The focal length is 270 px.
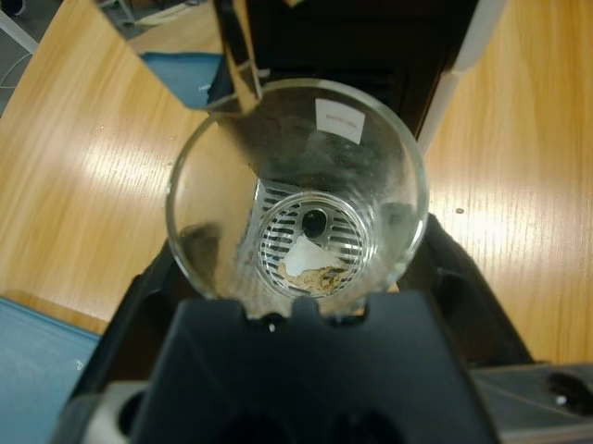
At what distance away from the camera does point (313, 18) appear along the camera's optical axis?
0.221 feet

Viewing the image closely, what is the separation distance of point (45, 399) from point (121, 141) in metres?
0.208

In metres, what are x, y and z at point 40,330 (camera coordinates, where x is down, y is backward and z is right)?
(0.070, -0.206, -0.201)

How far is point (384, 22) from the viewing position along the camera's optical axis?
2.56 inches

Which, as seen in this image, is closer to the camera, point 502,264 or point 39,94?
point 502,264

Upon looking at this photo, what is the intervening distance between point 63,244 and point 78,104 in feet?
0.456

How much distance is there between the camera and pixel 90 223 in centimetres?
22.3

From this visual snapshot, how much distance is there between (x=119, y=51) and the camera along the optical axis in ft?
0.870

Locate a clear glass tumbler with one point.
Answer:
(296, 139)

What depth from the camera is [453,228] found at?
170 mm

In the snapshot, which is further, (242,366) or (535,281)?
(535,281)

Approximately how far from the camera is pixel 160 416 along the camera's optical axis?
42 mm

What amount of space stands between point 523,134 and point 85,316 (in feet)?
1.084

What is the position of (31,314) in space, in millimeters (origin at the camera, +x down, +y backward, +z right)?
(58, -209, -212)

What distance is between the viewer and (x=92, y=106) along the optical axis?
0.254 m

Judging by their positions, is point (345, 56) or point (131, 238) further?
point (131, 238)

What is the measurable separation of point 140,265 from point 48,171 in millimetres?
142

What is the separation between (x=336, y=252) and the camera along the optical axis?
153 millimetres
